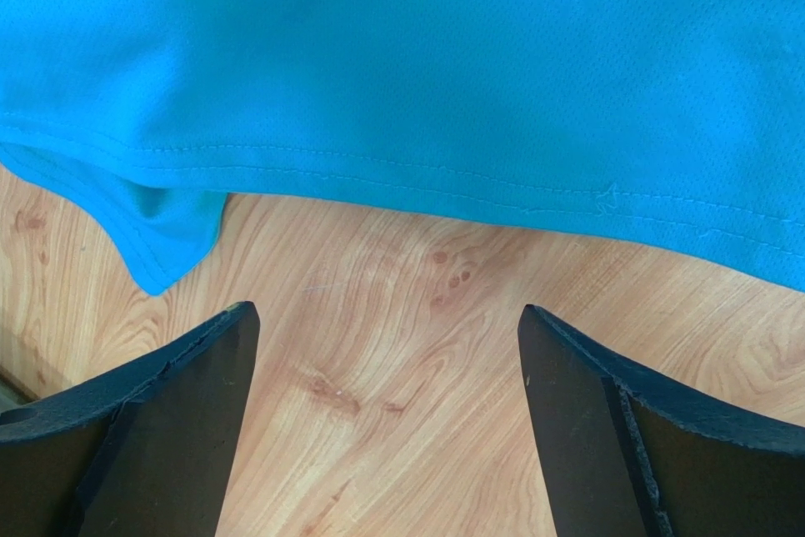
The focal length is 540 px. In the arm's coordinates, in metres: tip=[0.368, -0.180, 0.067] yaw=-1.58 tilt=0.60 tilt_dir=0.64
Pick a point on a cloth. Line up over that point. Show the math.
Cloth: pixel (592, 85)
Spot straight below the gripper: (448, 249)
Error right in the picture ≈ 0.042 m
Error up in the picture ≈ 0.061 m
Picture right, in the arm's axes = (cos(yaw), sin(yaw)) = (cos(-1.58), sin(-1.58)) = (-0.009, -1.000)
Picture up, in the arm's axes = (-sin(yaw), cos(yaw)) = (1.000, -0.009)
Move = error right × picture right + error up × picture up = 0.042 × (-0.009, -1.000) + 0.061 × (1.000, -0.009) = (0.061, -0.043) m
Goal = tip + move = (0.368, -0.180) + (0.061, -0.043) = (0.429, -0.223) m
Length of the move = √(0.061² + (-0.043)²) = 0.075 m
Lined up to begin with (within 0.02 m)? 0.075 ≥ 0.02, so no
